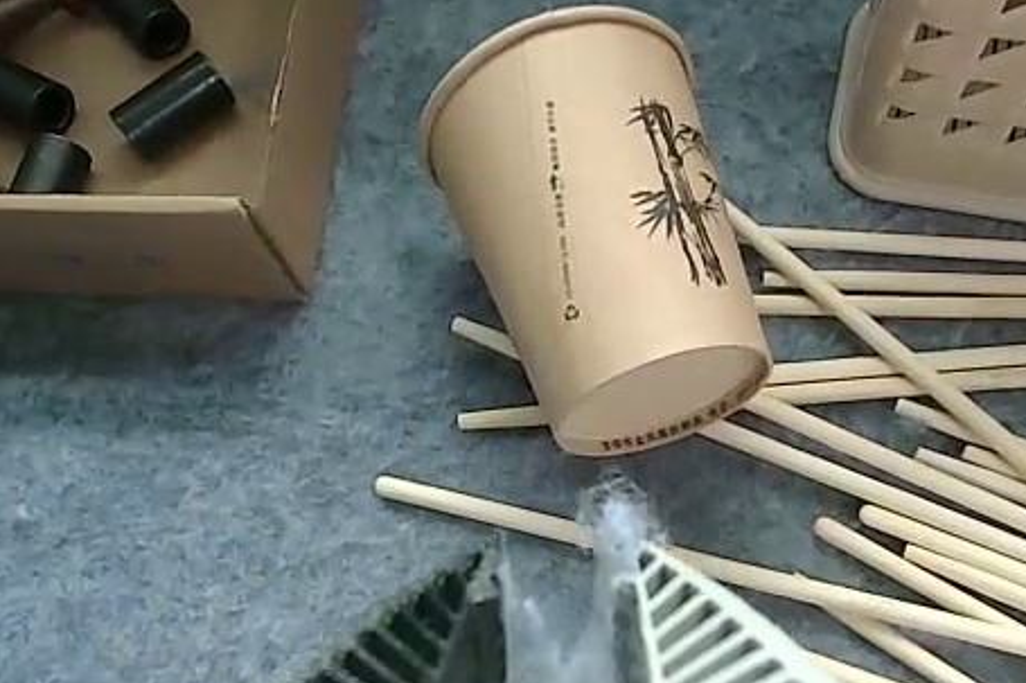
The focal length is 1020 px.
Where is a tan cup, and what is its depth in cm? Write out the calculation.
Position in the image: (567, 149)
Edges: (528, 21), (667, 440)
Apparent span = sqrt((667 - 528)**2 + (440 - 21)**2) = 441 px
Real span ~ 10.7 cm
Distance = focal length * real span / apparent span = 1020 * 10.7 / 441 = 24.7 cm
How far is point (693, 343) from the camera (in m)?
0.213
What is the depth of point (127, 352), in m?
0.300
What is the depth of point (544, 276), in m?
0.226
